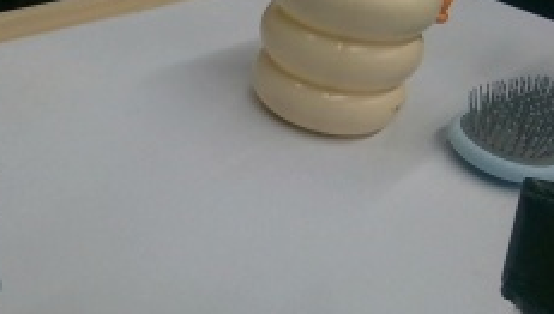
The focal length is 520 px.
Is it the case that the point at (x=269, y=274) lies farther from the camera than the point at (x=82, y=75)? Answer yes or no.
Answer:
No
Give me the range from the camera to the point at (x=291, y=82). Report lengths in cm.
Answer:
~32 cm
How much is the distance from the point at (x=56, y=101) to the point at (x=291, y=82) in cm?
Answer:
~15 cm
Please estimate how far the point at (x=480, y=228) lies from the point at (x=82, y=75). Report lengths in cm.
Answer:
~26 cm
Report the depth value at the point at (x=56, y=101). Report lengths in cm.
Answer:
~31 cm
